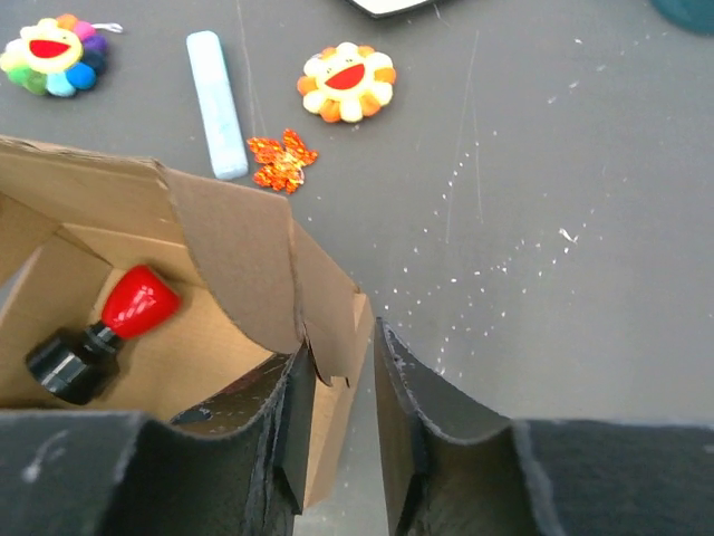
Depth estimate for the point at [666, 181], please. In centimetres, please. around 29.4 centimetres
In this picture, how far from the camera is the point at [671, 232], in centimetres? around 28.3 centimetres
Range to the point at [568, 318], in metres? around 0.267 metres
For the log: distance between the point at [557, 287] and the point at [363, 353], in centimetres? around 12.9 centimetres
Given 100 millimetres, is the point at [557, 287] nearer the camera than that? no
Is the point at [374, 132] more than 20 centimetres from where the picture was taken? yes
